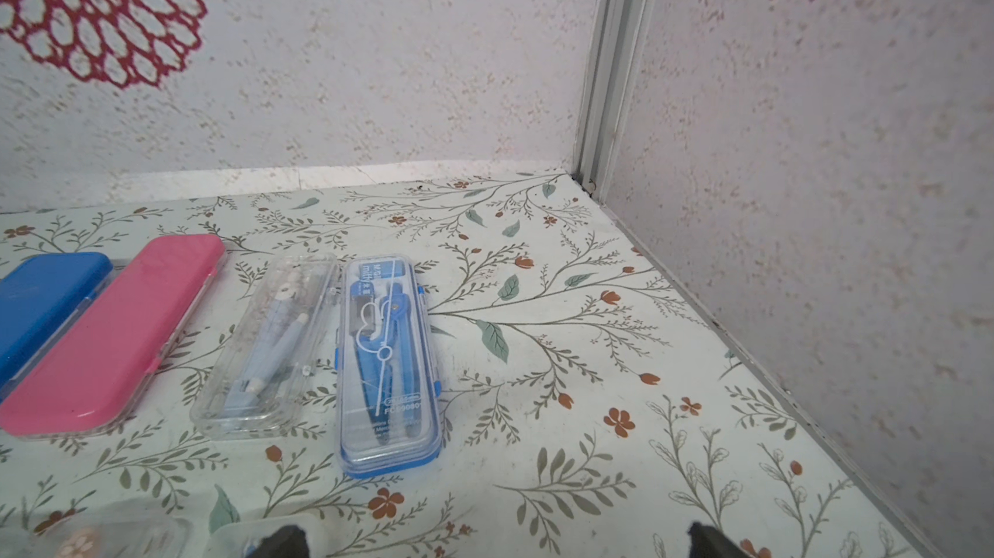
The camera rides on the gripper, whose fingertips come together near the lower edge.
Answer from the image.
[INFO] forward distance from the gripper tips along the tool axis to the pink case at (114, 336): 136 mm
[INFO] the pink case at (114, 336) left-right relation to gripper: Left
